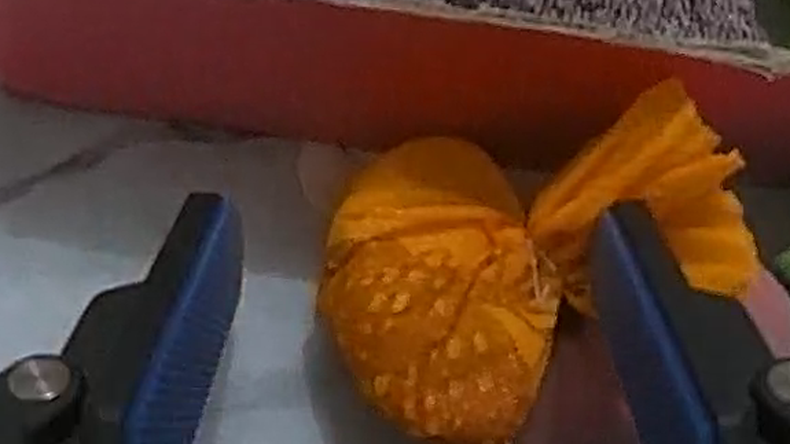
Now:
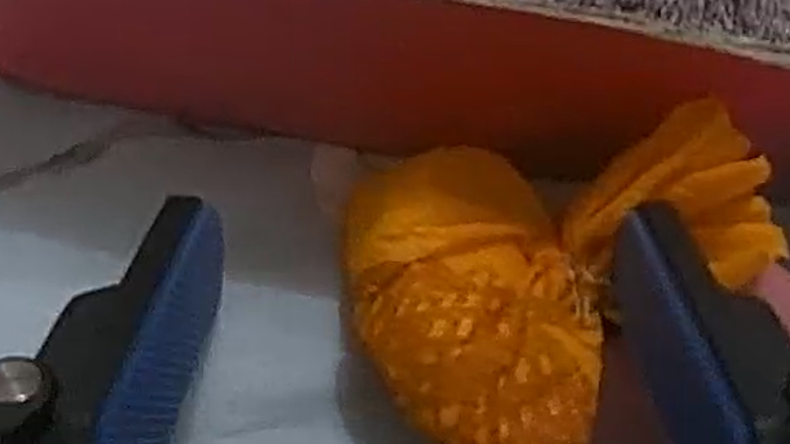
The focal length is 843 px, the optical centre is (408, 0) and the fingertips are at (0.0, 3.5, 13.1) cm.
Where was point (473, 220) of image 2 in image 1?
[435, 203]
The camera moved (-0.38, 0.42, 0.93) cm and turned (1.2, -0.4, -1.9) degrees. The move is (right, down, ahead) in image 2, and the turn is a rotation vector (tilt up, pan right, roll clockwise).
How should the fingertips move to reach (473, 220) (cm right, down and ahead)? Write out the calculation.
Match in image 1: (435, 203)
Lens distortion: too large to triangulate
Depth by eye ≈ 11.6 cm
Right of the camera = (x − centre x) × depth / focal length = (473 − 408) × 11.6 / 843 = 0.9 cm
Down from the camera = (y − centre y) × depth / focal length = (220 − 0) × 11.6 / 843 = 3.0 cm
Offset = (right, down, depth) − fingertips = (0.9, 3.0, 11.6) − (0.0, 3.5, 13.1) = (0.9, -0.5, -1.5) cm
Between the fingers? yes
